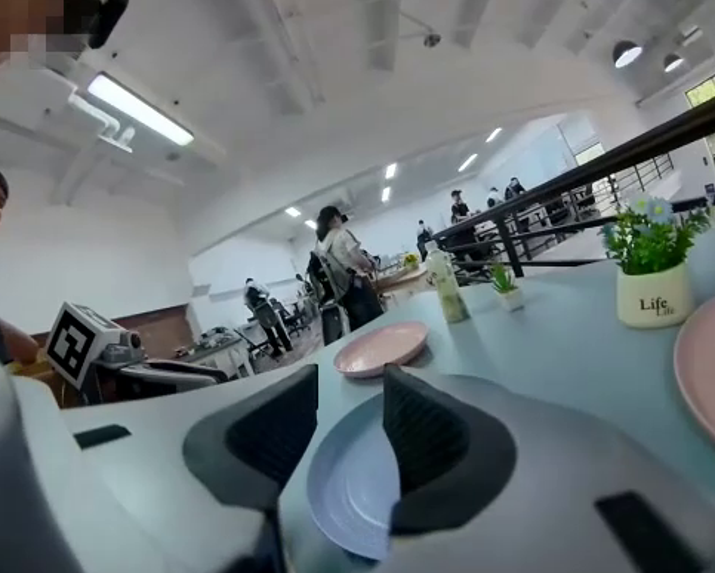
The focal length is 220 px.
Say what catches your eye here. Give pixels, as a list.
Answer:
- blue plate [347, 487]

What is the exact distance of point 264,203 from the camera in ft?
9.146

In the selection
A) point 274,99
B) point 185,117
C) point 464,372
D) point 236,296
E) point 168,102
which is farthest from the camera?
point 236,296

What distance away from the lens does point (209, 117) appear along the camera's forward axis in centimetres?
188.7

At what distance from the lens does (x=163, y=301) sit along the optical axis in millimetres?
2430

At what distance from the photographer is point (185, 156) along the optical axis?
2.219 metres

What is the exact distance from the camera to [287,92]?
2.074 metres

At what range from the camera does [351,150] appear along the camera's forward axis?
263.2cm

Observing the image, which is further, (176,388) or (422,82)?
(422,82)

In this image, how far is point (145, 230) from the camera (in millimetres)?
2310

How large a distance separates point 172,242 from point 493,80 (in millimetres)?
5648

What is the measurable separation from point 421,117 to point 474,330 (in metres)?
3.221

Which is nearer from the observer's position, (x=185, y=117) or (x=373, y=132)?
(x=185, y=117)

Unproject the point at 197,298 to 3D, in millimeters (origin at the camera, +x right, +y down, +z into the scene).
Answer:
(-2425, 243, 2977)

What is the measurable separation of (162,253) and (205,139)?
5.601 ft

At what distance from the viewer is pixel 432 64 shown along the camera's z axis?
90.44 inches

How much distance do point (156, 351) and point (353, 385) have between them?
314.8 cm

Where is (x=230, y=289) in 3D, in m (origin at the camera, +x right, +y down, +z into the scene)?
(-2.341, 0.102, 3.790)
